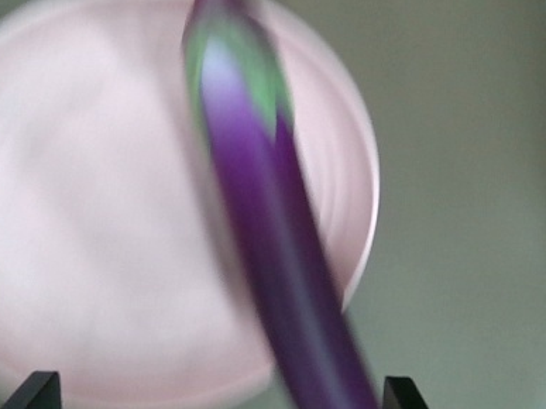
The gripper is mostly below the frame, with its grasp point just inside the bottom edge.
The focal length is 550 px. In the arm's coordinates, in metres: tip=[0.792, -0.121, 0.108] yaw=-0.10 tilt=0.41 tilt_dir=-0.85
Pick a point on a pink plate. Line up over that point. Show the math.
Pink plate: pixel (65, 247)
Where the gripper would land: (167, 260)
Offset right in the image ≈ -0.043 m
Offset up in the image ≈ 0.013 m
Image right, in the arm's axes = (cos(yaw), sin(yaw)) = (cos(-0.10), sin(-0.10)) = (0.995, -0.100)
Image up, in the arm's axes = (-sin(yaw), cos(yaw)) = (0.100, 0.995)
Move = offset right × image right + offset up × image up = -0.043 × (0.995, -0.100) + 0.013 × (0.100, 0.995) = (-0.041, 0.017) m
New position = tip + move = (0.792, -0.121) + (-0.041, 0.017) = (0.751, -0.104) m
Length of the move = √((-0.041)² + 0.017²) = 0.044 m
Lined up already (within 0.02 m)? 0.044 ≥ 0.02, so no
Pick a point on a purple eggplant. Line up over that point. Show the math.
Purple eggplant: pixel (234, 78)
Where the gripper would land: (167, 260)
Offset right in the image ≈ 0.023 m
Offset up in the image ≈ 0.089 m
Image right, in the arm's axes = (cos(yaw), sin(yaw)) = (cos(-0.10), sin(-0.10)) = (0.995, -0.100)
Image up, in the arm's axes = (-sin(yaw), cos(yaw)) = (0.100, 0.995)
Move = offset right × image right + offset up × image up = 0.023 × (0.995, -0.100) + 0.089 × (0.100, 0.995) = (0.032, 0.086) m
New position = tip + move = (0.792, -0.121) + (0.032, 0.086) = (0.824, -0.035) m
Length of the move = √(0.032² + 0.086²) = 0.092 m
Lined up already (within 0.02 m)? 0.092 ≥ 0.02, so no
